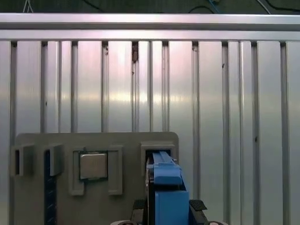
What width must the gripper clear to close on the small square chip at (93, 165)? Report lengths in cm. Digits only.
3
